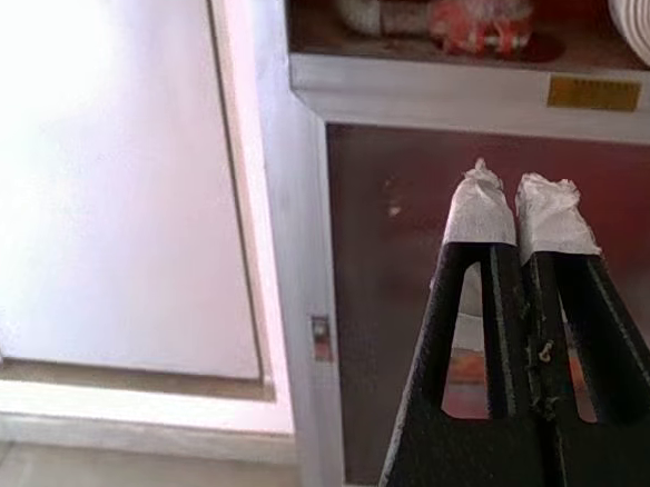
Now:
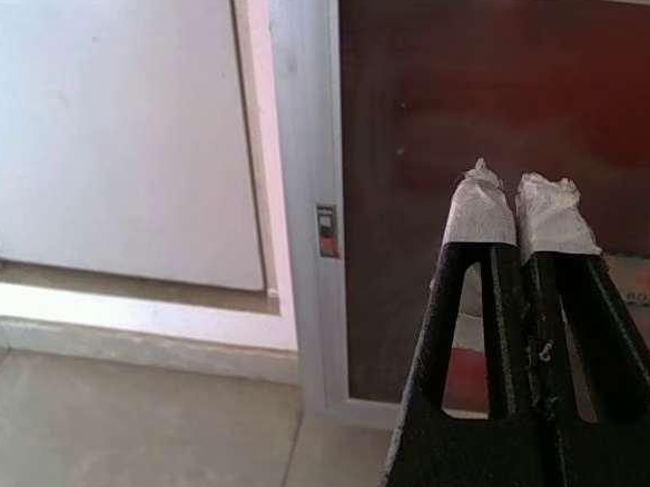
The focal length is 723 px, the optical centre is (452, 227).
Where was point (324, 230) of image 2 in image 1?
[318, 337]
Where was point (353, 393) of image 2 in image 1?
[349, 479]
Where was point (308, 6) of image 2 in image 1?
[299, 148]
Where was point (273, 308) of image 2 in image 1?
[269, 395]
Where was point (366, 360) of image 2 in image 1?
[361, 447]
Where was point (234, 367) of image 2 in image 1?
[232, 452]
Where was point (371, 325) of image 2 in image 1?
[364, 418]
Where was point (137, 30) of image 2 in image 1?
[138, 151]
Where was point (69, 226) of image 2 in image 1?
[72, 325]
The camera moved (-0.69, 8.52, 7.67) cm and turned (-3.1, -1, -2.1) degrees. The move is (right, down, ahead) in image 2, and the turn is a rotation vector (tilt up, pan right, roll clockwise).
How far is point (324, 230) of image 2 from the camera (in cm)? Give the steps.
In image 1: (318, 337)
Lens distortion: small
Corrected for the turn = (318, 337) rotated by (3.1, 1, 2.1) degrees = (329, 292)
Parallax in y = 292 - 230 = 62 px
Pixels from centre = 292 - 227 = 65 px
Depth = (focal length × move down - pixels from centre × move ahead) / parallax = (723 × 8.52 - 65 × 7.67) / 62 = (6159.96 - 498.55) / 62 = 5661.41 / 62 = 91.3 cm
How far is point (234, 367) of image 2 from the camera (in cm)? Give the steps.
In image 1: (232, 452)
Lens distortion: small
Corrected for the turn = (232, 452) rotated by (3.1, 1, 2.1) degrees = (242, 401)
Parallax in y = 401 - 367 = 34 px
Pixels from centre = 401 - 227 = 174 px
Depth = (focal length × move down - pixels from centre × move ahead) / parallax = (723 × 8.52 - 174 × 7.67) / 34 = (6159.96 - 1334.58) / 34 = 4825.38 / 34 = 141.9 cm
